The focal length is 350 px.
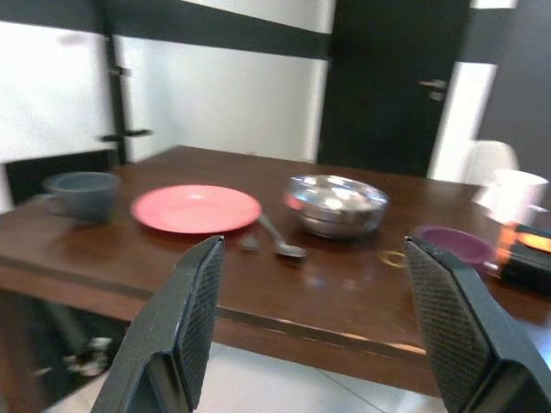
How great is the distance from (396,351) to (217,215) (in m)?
0.365

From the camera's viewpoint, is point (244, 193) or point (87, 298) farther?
point (244, 193)

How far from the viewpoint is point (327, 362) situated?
38.5 centimetres

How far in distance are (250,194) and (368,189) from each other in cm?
24.9

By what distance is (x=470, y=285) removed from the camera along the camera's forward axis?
0.079 m

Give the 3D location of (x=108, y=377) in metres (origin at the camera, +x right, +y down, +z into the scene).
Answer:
(-0.030, 0.032, 0.063)

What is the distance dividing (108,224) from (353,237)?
398 millimetres

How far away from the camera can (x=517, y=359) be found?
6.3cm

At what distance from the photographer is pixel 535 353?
0.214 ft

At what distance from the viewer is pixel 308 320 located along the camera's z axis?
0.392m

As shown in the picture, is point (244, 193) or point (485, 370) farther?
point (244, 193)

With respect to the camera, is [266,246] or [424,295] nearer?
[424,295]

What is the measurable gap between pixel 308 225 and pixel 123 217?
0.312m

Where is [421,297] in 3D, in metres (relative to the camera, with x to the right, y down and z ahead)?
(0.040, 0.026, 0.096)

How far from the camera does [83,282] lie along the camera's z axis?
44.2cm

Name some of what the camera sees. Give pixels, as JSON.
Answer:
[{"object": "wall", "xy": [214, 95]}]

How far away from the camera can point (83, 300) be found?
17.48 inches

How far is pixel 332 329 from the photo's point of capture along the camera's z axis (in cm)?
38.1
